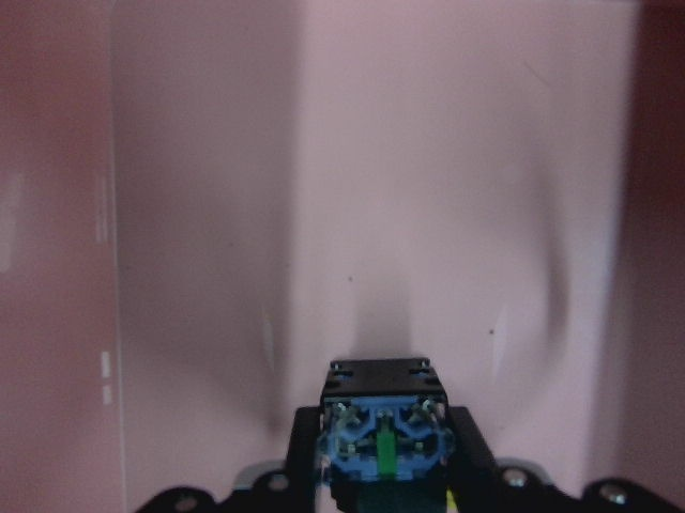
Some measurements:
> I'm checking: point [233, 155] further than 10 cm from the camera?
Yes.
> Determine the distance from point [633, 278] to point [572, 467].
6.5 cm.
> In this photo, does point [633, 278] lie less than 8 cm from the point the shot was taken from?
No.
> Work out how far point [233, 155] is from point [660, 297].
13.9 cm.
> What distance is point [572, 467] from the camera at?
16.3 cm.
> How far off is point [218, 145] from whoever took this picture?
15.2 cm.
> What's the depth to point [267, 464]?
16.4 cm.
